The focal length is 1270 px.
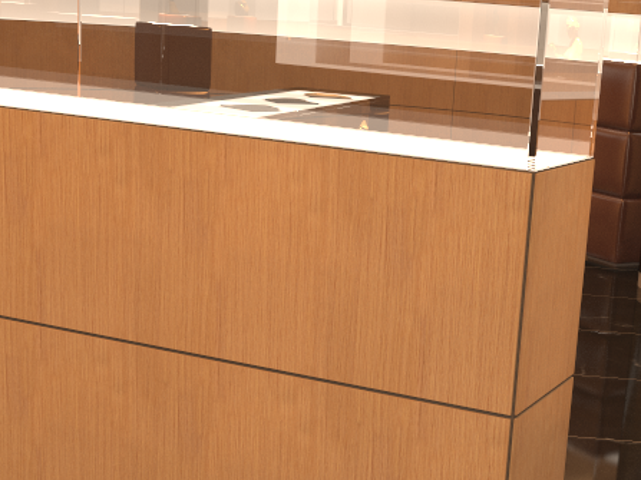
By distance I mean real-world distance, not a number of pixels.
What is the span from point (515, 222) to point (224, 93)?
0.73m

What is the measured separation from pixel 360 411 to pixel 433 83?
73cm

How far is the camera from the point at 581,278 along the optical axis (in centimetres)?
290

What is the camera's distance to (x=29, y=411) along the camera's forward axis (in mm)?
3246

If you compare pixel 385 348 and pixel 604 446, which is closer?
pixel 385 348

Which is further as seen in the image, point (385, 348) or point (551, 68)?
point (385, 348)

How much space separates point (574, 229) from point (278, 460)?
85 centimetres

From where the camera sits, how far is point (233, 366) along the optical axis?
9.62ft

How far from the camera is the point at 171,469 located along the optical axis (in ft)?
10.0

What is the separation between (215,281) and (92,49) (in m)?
0.60

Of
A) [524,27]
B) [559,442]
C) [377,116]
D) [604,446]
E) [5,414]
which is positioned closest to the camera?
[524,27]

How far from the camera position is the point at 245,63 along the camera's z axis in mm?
2812

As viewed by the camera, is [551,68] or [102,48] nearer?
[551,68]

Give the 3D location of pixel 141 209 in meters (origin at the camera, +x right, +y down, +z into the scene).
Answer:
(-0.41, -0.07, 2.99)

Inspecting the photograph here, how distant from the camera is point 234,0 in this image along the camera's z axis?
110 inches

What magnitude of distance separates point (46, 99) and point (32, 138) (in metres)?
0.10

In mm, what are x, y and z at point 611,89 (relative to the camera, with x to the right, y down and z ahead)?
(2124, -1105, 9193)

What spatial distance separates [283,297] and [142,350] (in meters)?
0.41

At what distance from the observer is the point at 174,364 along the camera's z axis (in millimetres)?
3010

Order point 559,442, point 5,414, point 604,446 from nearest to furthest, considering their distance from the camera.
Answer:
point 559,442 → point 5,414 → point 604,446

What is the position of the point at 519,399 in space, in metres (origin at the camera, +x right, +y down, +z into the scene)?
(0.41, 0.33, 2.62)

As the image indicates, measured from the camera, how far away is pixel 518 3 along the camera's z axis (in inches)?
98.2

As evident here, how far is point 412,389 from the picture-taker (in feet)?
8.90
